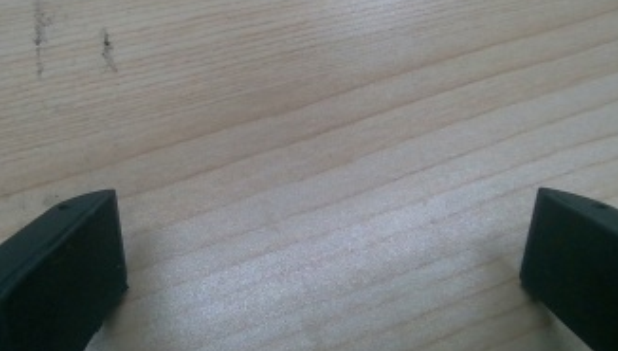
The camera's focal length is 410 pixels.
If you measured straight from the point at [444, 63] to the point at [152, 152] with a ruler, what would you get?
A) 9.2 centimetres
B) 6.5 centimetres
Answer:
A
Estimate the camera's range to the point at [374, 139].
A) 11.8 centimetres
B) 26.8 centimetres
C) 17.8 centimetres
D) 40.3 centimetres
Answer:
A
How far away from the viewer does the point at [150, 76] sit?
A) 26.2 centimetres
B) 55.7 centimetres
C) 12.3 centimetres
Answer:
C
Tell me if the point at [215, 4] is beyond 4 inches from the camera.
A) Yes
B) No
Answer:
A
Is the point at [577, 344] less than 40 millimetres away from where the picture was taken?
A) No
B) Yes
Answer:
A
